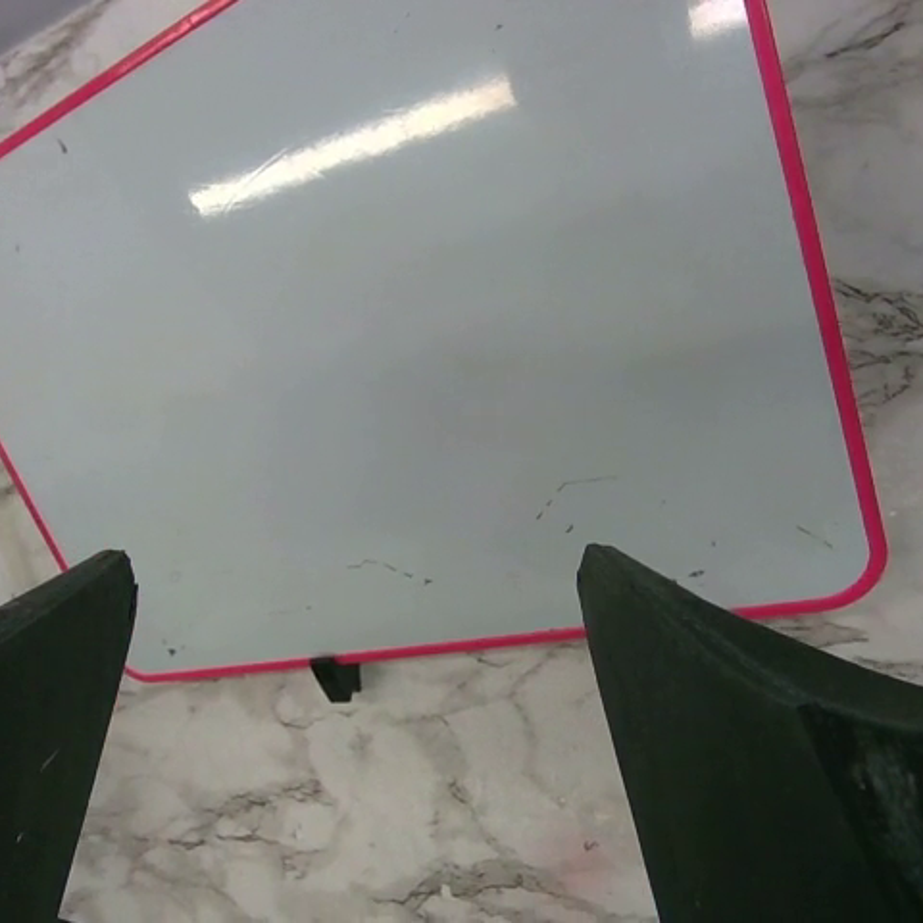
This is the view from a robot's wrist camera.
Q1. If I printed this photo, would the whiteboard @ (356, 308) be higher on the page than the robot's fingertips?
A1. Yes.

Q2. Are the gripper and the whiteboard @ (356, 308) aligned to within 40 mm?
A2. No

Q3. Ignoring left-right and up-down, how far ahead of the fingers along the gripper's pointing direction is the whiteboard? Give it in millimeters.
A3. Measured along the approach axis, the fingertips are short of the whiteboard by 175 mm.

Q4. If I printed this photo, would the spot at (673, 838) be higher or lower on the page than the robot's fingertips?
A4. The spot at (673, 838) is lower in the photo.

